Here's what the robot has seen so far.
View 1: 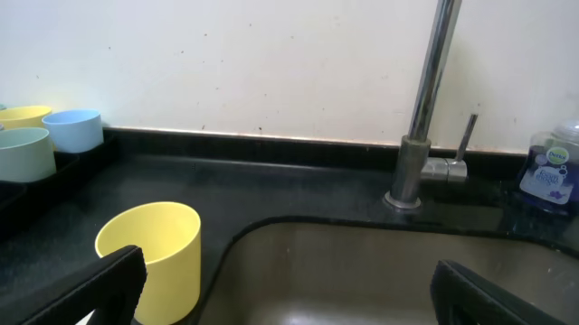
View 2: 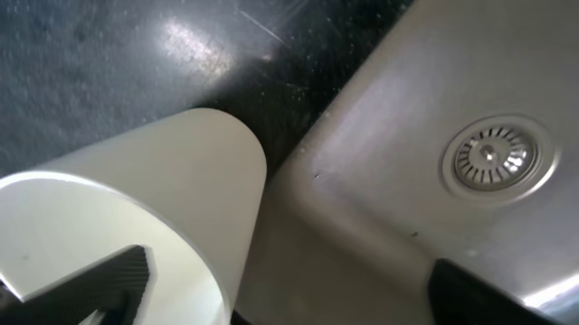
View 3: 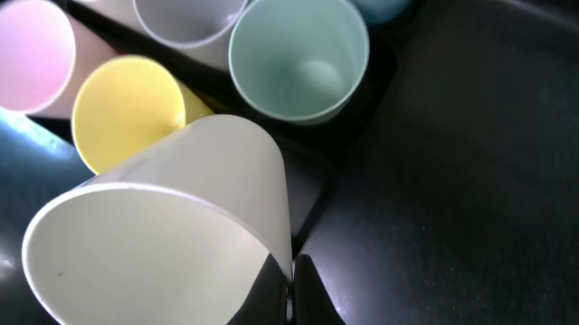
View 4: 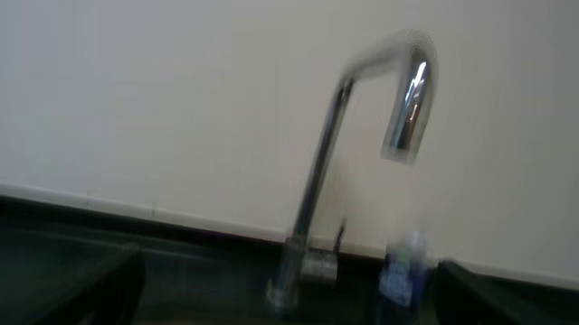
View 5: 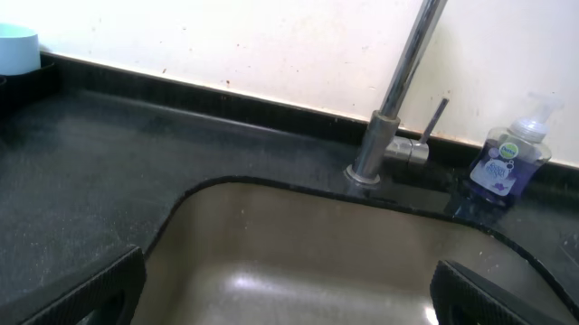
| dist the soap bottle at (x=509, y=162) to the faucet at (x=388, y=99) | 0.21 metres. |
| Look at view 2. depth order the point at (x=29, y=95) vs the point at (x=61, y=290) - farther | The point at (x=29, y=95). |
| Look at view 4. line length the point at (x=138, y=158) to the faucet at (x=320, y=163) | 0.29 metres. |
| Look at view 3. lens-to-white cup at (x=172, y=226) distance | 0.13 metres. |
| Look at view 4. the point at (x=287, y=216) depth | 0.52 metres. |
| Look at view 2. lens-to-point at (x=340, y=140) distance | 0.15 metres. |
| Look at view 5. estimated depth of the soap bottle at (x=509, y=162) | 0.41 metres. |
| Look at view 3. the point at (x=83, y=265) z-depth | 0.09 metres. |
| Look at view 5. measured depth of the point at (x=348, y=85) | 0.45 metres. |
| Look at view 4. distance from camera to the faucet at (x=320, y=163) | 0.41 metres. |
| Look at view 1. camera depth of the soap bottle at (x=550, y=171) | 0.39 metres. |
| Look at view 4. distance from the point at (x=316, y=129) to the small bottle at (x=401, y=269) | 0.27 metres. |
